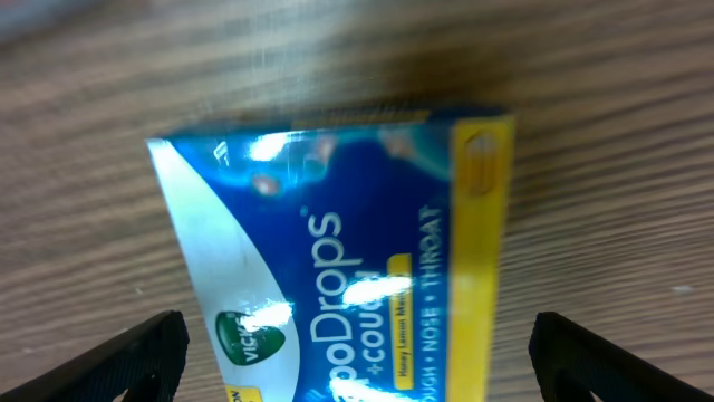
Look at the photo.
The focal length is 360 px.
I want to know how far the surface at x=521, y=290 is from the camera.
4.9 inches
I want to know how far the surface at x=157, y=135 is from the camera.
4.2 inches
I want to know how far the surface at x=449, y=260 is from the camera.
3.5 inches
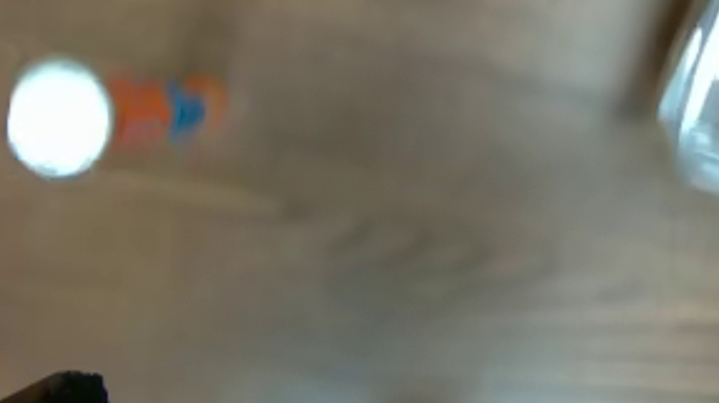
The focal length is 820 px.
I want to know how far the surface at x=407, y=401 is from the camera.
17.0 inches
I want to know how far the surface at x=63, y=21 is from the camera.
16.9 inches
I want to know how far the surface at x=549, y=198 is from the camera.
15.9 inches
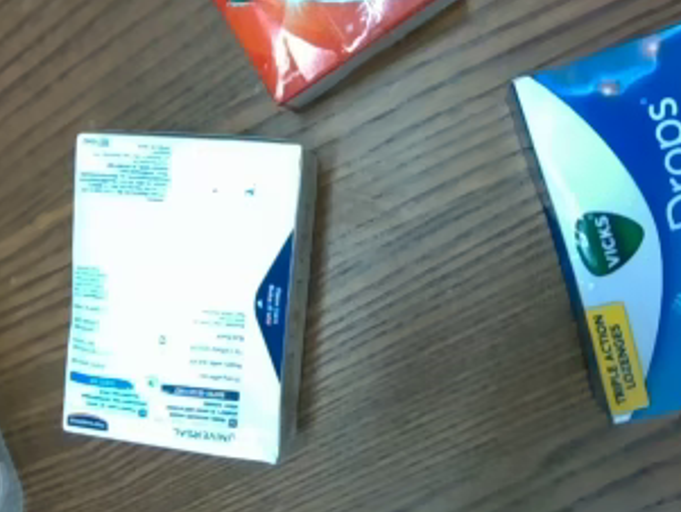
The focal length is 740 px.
I want to know how far the surface at x=102, y=186 is from the camera.
9.8 inches
I want to know how far the surface at x=225, y=277 is from the camera.
9.7 inches
I want to know how far the surface at x=462, y=157 is from the camera.
10.5 inches
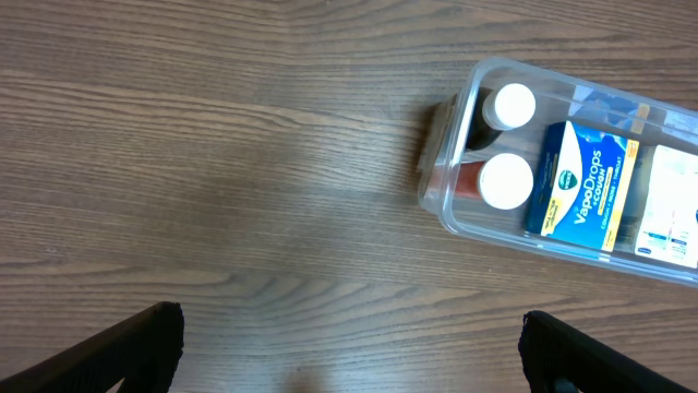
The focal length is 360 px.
I want to know how far the surface at x=412, y=16 is from the camera.
13.5 inches
I want to know how far the surface at x=478, y=376 is from the camera.
14.8 inches
I want to know how far the surface at x=444, y=319 is from the camera.
14.4 inches
